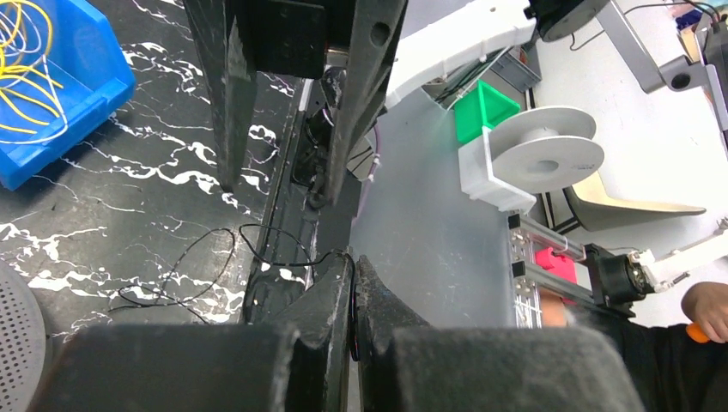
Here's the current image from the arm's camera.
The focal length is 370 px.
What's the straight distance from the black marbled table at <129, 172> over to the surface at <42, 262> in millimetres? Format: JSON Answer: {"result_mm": 120}
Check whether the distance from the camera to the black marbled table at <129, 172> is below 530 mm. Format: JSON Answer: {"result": true}
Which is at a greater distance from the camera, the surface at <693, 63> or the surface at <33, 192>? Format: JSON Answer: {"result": "surface at <693, 63>"}
